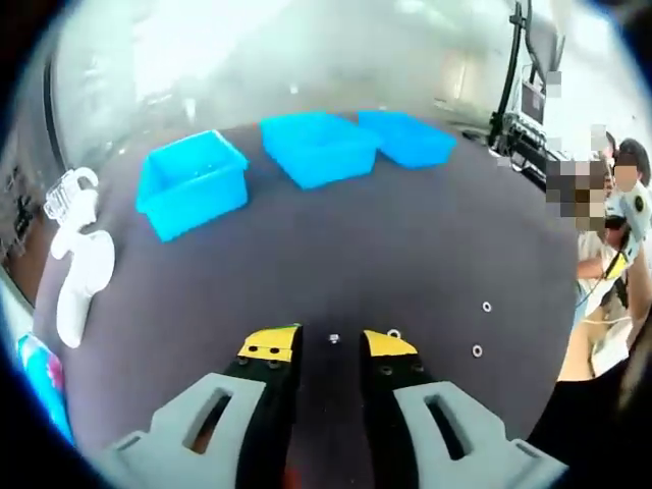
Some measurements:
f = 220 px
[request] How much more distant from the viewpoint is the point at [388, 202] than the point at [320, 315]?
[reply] 10.4 centimeters
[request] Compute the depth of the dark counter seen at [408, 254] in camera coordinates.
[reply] 19.4 centimeters
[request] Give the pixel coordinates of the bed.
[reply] not visible
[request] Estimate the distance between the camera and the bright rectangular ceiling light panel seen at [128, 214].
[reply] not in the image
